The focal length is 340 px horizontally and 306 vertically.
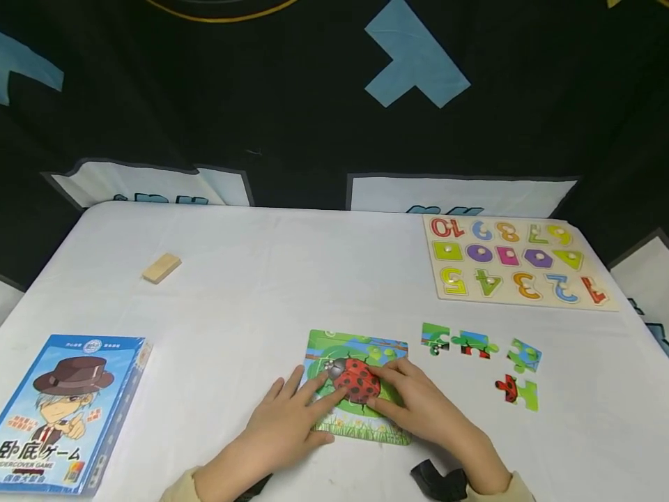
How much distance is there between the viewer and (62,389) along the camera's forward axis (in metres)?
0.398

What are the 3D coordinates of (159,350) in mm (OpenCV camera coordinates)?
(-251, 158, 472)

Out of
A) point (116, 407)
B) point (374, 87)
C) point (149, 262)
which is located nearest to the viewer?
point (116, 407)

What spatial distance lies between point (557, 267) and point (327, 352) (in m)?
0.454

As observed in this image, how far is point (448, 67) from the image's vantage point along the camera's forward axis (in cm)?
45.9

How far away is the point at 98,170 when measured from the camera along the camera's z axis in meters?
0.624

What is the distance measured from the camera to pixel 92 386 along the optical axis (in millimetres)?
403

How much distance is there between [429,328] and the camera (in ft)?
1.753

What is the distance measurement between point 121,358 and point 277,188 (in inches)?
15.91

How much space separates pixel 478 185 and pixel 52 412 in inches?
29.33

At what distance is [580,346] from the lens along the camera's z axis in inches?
20.90

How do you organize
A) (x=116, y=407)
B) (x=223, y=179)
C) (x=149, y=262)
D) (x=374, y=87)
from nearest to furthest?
1. (x=116, y=407)
2. (x=374, y=87)
3. (x=149, y=262)
4. (x=223, y=179)

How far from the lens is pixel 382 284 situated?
1.915 feet

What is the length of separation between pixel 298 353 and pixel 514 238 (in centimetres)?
47.7

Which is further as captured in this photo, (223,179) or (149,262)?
(223,179)

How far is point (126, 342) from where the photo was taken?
0.447 metres

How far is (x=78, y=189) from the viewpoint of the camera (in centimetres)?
62.3

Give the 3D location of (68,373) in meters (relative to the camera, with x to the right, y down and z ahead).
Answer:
(-0.338, 0.173, 0.413)

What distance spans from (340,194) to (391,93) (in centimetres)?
22.9

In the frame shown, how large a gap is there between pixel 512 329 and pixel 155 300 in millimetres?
560

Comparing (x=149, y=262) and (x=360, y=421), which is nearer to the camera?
(x=360, y=421)

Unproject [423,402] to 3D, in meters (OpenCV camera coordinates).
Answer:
(0.100, 0.191, 0.388)

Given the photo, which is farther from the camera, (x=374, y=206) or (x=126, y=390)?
(x=374, y=206)
